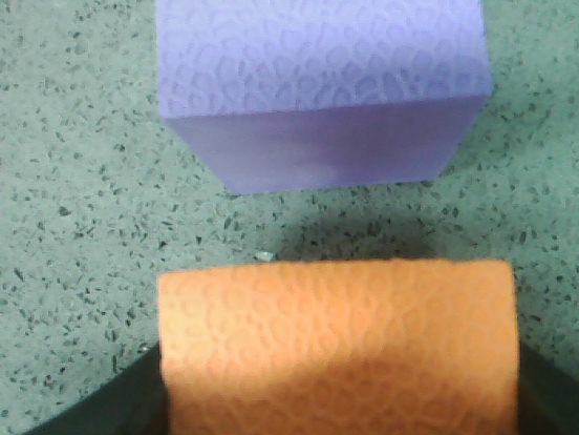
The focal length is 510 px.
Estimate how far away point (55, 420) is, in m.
0.073
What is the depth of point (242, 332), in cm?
8.4
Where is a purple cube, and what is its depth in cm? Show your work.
Pixel: (292, 94)
Edges: (159, 96), (488, 96)
Apparent size = 488 - 159 = 329 px
True size ≈ 5.9 cm
Distance from the camera = focal length · true size / apparent size = 510 · 5.9 / 329 = 9.1 cm
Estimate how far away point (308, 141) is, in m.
0.109
